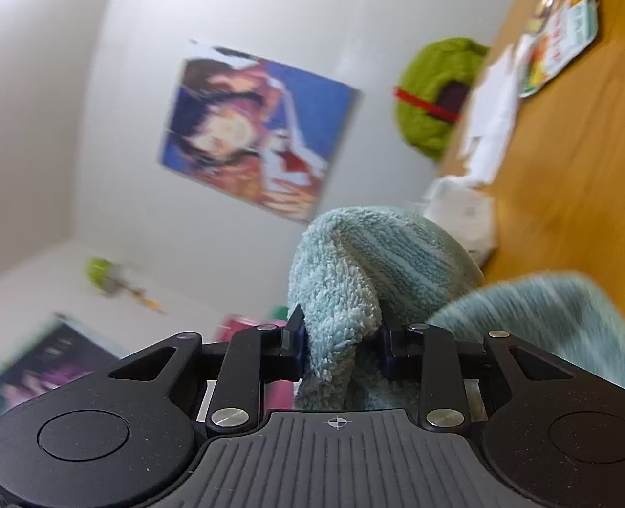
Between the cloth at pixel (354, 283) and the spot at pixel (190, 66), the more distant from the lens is the spot at pixel (190, 66).
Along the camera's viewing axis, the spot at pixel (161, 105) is 5.6 ft out.
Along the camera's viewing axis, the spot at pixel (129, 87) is 5.6 ft out.
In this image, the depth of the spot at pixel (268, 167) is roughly 5.6 ft.
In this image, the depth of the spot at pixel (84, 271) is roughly 6.4 ft.
